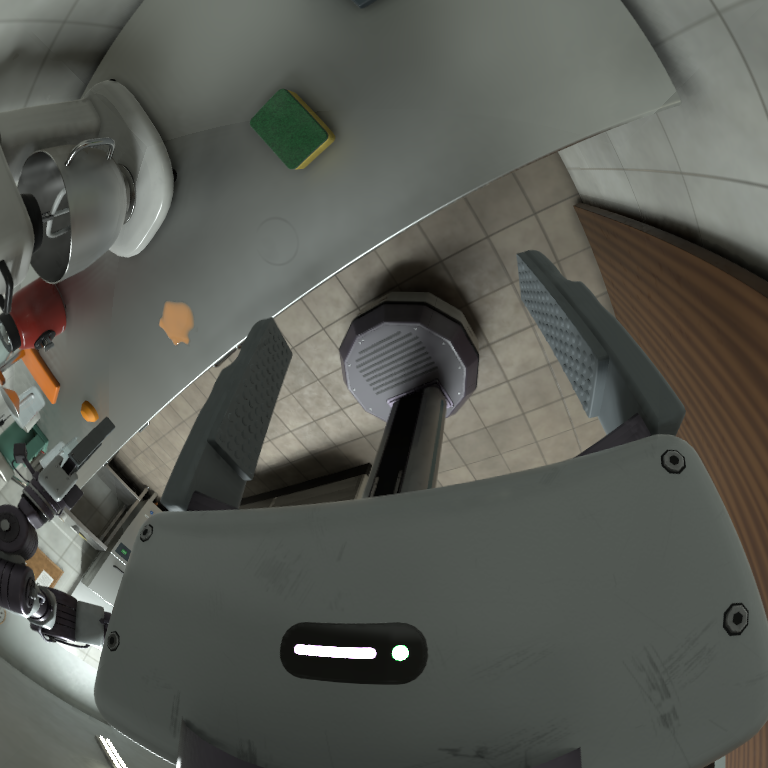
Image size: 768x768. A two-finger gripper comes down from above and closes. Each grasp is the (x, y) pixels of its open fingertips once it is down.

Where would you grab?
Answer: [[294, 174], [332, 116]]

